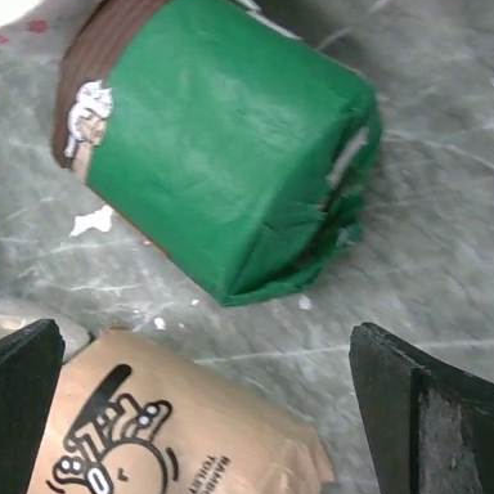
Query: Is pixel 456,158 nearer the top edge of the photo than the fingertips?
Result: Yes.
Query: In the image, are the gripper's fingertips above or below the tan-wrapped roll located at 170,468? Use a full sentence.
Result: The gripper's fingertips appear above the tan-wrapped roll located at 170,468 in the image.
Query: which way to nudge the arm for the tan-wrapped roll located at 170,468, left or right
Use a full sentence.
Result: To reach the tan-wrapped roll located at 170,468, the hand has to go left.
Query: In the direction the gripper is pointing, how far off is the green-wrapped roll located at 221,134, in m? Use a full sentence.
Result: Along the tool axis, the green-wrapped roll located at 221,134 sits beyond the tool tip by 0.078 m.
